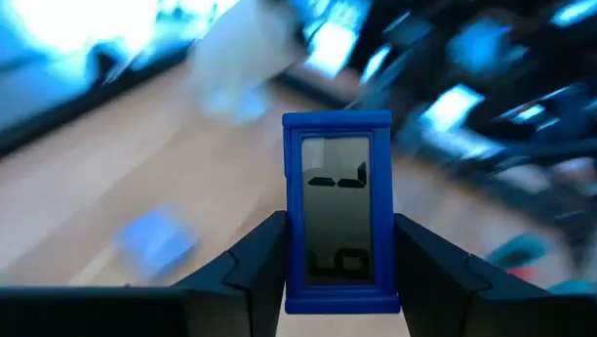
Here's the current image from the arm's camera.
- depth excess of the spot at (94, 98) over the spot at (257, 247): 13.0 in
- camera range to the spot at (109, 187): 13.5 in
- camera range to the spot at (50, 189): 12.7 in
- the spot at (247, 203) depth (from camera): 15.1 in
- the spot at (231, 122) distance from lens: 18.7 in
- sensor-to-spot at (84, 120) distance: 15.6 in
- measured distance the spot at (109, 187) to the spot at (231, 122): 7.5 in
